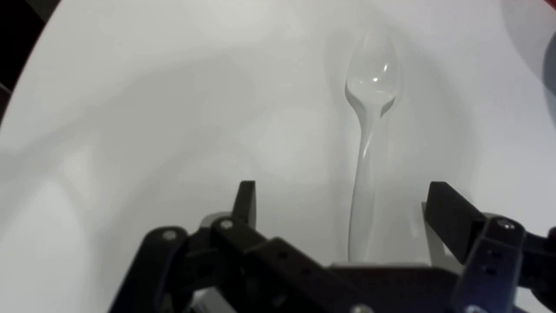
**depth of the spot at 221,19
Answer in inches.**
Roughly 8.4 inches

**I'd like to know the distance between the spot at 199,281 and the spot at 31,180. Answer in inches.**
Roughly 4.8 inches

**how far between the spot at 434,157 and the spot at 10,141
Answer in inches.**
Roughly 9.2 inches

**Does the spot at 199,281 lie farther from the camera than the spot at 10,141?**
No

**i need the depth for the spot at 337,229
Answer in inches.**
Roughly 6.4 inches

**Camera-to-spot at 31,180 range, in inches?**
Roughly 6.5 inches

